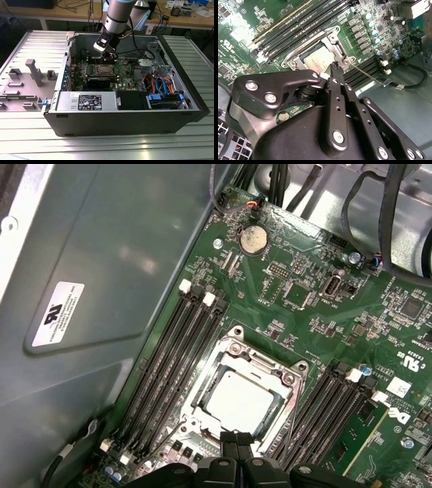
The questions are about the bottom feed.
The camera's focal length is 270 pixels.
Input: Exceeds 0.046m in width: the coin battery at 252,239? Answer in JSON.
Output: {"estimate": false}
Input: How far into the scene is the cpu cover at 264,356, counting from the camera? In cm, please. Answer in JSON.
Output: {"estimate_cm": 20.4}
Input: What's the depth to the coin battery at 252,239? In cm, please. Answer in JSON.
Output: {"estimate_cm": 19.7}
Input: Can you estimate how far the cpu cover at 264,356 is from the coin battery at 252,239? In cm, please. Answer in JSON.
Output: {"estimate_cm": 8.8}
